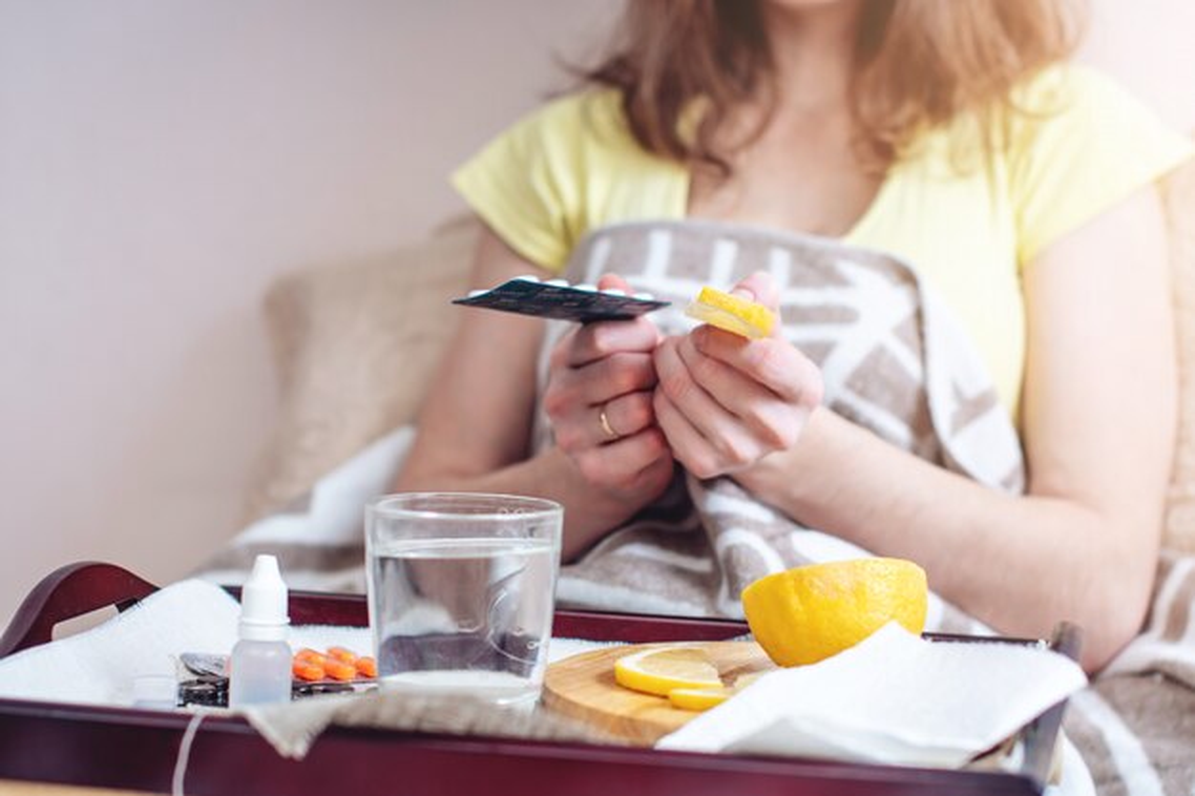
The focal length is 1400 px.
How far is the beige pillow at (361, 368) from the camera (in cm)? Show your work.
Edge pixels: (469, 218), (248, 519)
Physical size ≈ 38.9 cm
Size in pixels = √((469 - 248)² + (519 - 218)²) = 373 px
Distance from the camera = focal length × physical size / size in pixels = 1400 × 38.9 / 373 = 146.0 cm
